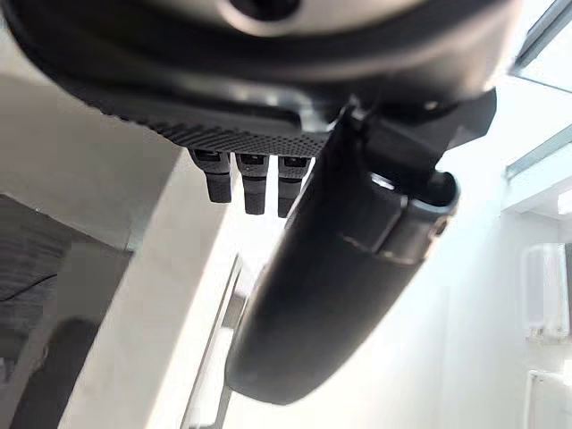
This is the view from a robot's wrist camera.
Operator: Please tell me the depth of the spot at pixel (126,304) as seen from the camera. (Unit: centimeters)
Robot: 16.1 centimeters
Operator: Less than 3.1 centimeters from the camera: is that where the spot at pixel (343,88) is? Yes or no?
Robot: no
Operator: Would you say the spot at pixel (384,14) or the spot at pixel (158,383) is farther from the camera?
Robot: the spot at pixel (158,383)
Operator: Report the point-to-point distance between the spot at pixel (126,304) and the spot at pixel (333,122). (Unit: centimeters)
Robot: 16.3 centimeters
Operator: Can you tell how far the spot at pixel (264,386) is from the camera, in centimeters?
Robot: 8.8 centimeters
